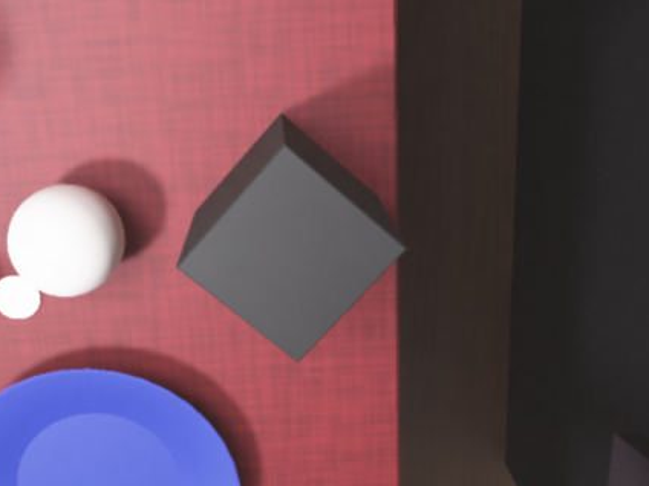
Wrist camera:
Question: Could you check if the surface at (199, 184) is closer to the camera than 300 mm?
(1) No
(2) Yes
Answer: 1

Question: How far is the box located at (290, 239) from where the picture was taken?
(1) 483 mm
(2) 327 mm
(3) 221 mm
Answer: 2

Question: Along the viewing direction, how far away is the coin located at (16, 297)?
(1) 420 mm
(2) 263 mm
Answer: 1

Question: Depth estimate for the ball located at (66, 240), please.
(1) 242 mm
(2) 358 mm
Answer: 2

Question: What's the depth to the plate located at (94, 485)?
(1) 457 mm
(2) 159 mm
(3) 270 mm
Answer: 1

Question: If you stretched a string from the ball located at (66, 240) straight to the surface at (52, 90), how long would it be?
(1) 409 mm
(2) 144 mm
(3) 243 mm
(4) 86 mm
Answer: 4

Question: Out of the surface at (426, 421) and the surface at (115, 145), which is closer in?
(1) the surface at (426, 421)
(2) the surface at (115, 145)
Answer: 2

